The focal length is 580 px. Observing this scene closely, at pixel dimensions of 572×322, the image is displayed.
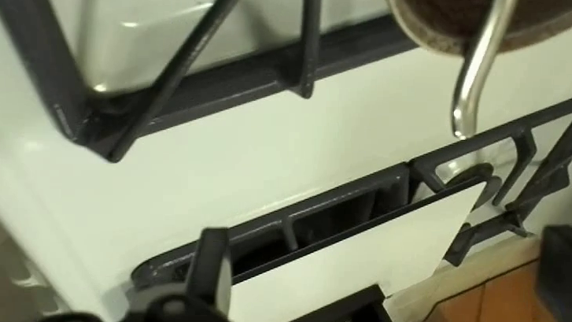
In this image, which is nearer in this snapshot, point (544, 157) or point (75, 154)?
point (75, 154)

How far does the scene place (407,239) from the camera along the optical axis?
0.521m

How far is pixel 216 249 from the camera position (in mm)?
140

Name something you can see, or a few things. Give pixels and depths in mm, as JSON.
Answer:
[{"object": "fork", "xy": [492, 35], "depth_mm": 214}, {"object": "pot", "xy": [418, 5], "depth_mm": 203}, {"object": "white flat board", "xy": [356, 256], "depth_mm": 497}]

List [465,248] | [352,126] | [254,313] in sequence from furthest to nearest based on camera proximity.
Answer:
1. [465,248]
2. [254,313]
3. [352,126]

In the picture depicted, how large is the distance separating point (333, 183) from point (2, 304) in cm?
226.8

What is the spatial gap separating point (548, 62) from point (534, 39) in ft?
0.770

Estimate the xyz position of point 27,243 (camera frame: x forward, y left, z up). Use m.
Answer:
(0.333, 0.150, -0.048)

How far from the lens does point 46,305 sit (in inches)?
20.63

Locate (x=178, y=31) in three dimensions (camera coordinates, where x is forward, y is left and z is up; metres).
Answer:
(0.270, 0.050, 0.061)

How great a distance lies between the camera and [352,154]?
42.2 cm

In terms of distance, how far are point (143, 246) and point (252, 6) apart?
0.197m

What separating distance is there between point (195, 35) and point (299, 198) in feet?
0.763

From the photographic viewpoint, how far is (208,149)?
0.341 meters

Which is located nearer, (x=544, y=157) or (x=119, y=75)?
(x=119, y=75)

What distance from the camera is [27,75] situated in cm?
23.8

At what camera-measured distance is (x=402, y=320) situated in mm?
889

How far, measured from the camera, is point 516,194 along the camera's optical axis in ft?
2.063
